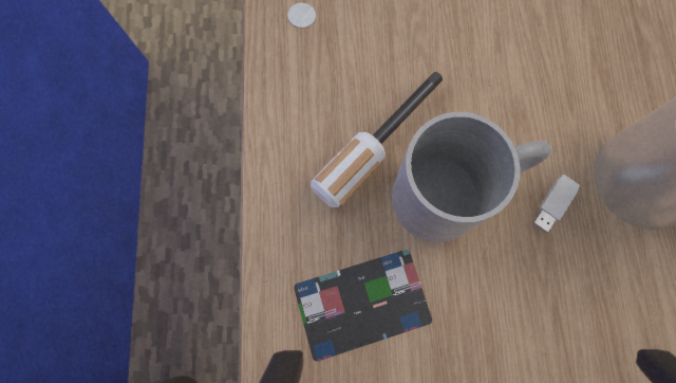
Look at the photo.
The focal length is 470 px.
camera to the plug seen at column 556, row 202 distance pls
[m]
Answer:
0.332
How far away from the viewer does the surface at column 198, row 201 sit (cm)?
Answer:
100.5
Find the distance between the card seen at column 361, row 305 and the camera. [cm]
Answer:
32.4
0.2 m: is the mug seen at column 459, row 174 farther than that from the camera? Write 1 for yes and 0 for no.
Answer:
1
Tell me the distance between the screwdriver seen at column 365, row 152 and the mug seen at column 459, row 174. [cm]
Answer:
7.5
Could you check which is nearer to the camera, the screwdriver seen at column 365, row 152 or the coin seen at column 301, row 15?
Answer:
screwdriver
